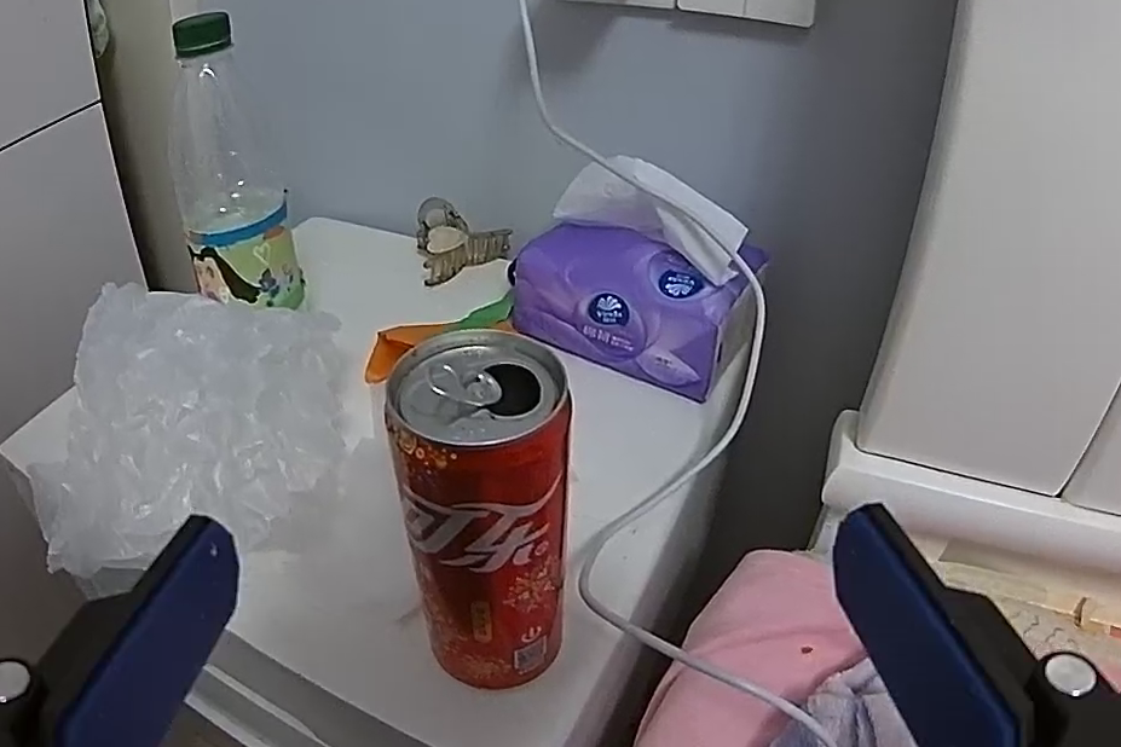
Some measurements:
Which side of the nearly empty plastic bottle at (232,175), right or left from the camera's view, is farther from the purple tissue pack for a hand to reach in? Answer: Left.
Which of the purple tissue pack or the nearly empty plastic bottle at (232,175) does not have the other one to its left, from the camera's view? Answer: The nearly empty plastic bottle.
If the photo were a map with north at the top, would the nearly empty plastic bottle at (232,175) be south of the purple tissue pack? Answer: No.
